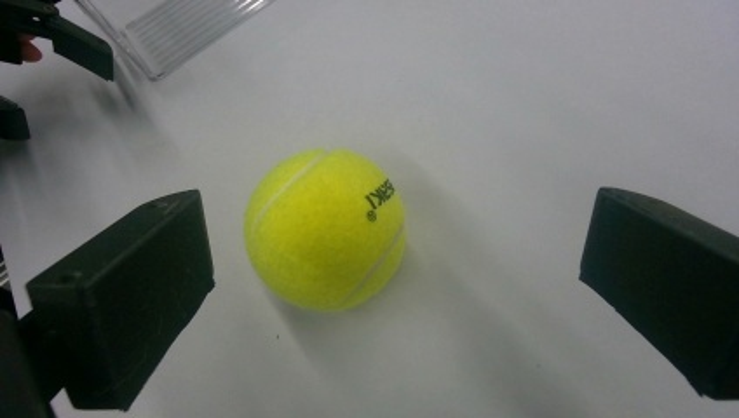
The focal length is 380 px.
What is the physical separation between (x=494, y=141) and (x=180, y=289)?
169mm

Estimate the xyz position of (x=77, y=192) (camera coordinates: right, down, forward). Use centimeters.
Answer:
(-19.8, -1.2, 25.6)

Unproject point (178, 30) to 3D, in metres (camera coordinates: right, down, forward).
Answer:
(-0.158, -0.150, 0.314)

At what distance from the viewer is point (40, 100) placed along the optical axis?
0.32m

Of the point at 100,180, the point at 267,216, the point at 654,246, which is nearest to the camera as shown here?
the point at 654,246

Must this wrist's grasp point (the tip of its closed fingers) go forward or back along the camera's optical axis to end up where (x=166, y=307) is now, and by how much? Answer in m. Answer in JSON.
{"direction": "back", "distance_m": 0.042}

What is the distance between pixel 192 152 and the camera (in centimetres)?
24.7

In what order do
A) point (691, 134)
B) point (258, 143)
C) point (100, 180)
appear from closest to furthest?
point (691, 134) < point (258, 143) < point (100, 180)

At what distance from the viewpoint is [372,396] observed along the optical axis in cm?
15.3

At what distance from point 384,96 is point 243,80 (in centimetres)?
10.9

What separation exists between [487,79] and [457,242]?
104 millimetres

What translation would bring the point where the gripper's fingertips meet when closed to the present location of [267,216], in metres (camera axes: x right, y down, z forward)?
(-0.045, -0.006, 0.022)

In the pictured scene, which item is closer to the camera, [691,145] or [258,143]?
[691,145]

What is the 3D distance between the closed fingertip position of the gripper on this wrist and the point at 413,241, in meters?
0.07

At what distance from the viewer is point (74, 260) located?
61 mm

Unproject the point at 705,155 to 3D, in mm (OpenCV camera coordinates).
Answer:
(153, -25, 171)

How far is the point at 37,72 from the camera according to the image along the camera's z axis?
0.34 m

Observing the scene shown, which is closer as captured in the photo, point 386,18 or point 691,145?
point 691,145

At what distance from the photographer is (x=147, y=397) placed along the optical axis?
0.574ft

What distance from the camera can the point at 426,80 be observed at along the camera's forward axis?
0.23 m

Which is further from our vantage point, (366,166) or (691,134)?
(691,134)

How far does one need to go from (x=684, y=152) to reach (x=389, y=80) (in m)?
0.16

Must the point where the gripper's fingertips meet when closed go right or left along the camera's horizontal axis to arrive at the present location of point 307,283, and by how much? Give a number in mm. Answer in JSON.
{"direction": "left", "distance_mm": 30}

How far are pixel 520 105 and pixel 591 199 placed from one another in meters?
0.07

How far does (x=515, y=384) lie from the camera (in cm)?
14.6

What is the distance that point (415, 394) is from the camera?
0.15 metres

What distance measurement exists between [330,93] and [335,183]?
0.418 feet
